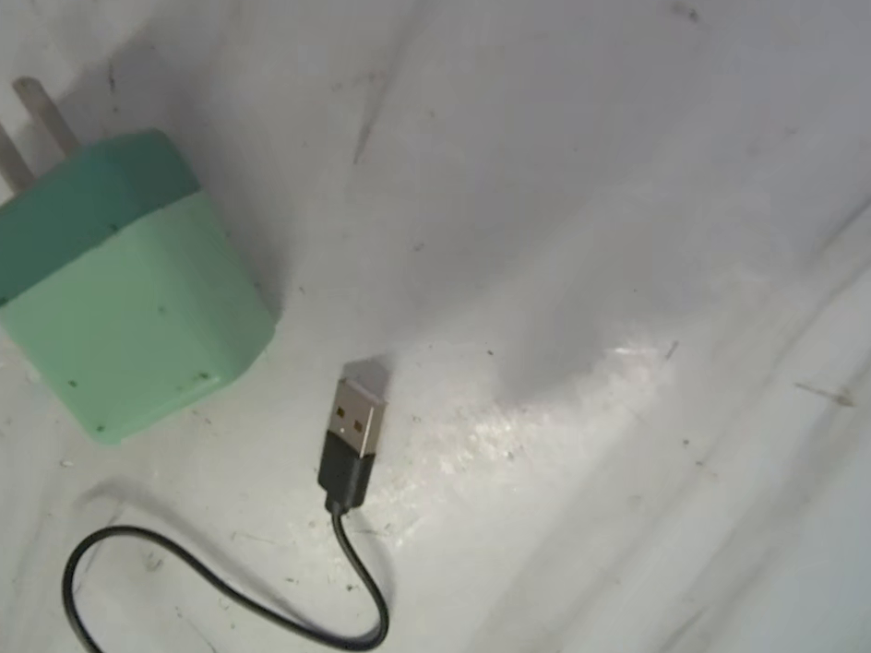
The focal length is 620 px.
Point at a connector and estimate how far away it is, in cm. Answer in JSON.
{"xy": [351, 440], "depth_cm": 14.3}
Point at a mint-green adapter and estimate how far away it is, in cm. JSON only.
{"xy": [105, 270], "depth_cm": 11.4}
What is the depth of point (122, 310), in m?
0.12
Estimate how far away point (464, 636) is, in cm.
16.8
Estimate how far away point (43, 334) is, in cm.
12.1
